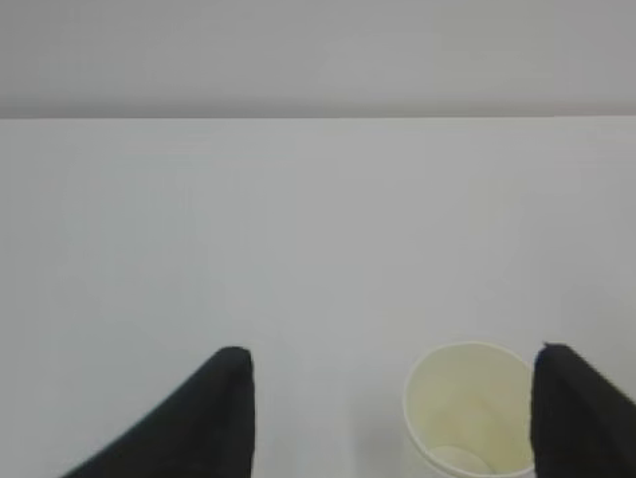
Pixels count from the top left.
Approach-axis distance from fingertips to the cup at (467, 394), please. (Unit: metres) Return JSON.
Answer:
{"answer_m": 0.192}
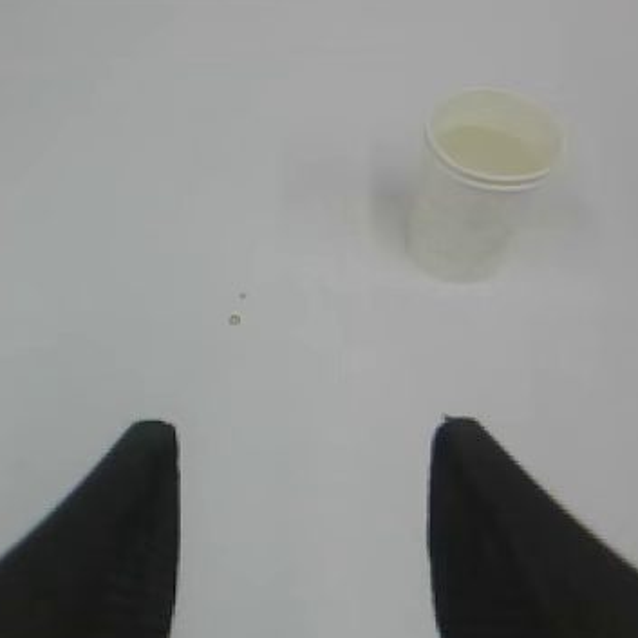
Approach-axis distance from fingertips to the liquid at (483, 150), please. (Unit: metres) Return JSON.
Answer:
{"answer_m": 0.367}
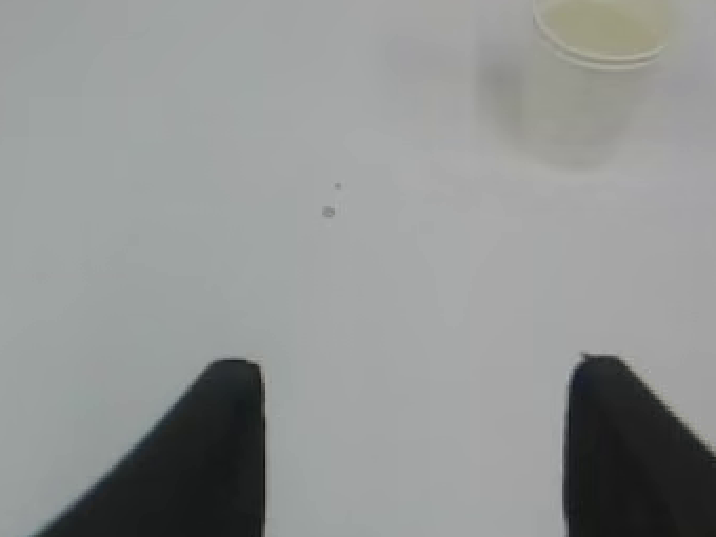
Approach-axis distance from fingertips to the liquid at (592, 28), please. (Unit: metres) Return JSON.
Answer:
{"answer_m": 0.405}
